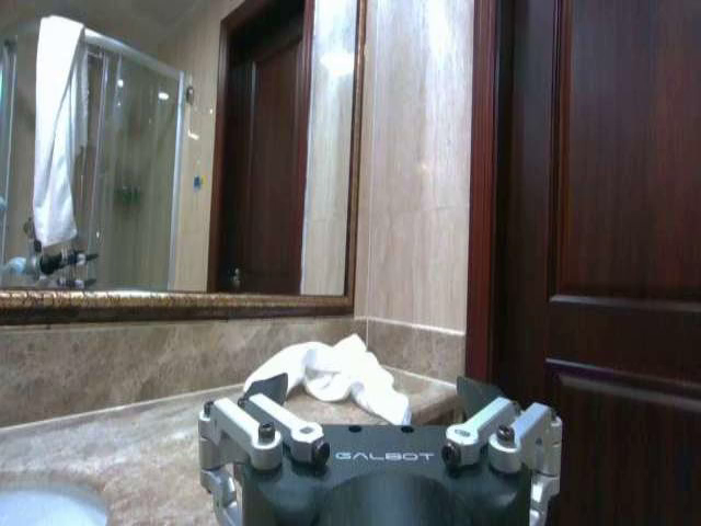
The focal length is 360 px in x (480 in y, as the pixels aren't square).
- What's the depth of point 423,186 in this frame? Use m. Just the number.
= 1.195
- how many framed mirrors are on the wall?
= One
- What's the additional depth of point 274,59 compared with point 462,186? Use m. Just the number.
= 0.763
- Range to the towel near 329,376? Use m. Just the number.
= 0.909
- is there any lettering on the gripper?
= Yes, it says GALBOT.
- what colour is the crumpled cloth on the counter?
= White
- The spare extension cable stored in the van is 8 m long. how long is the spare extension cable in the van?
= The spare extension cable is 8 m long.
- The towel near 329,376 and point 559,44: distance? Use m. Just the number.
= 0.973
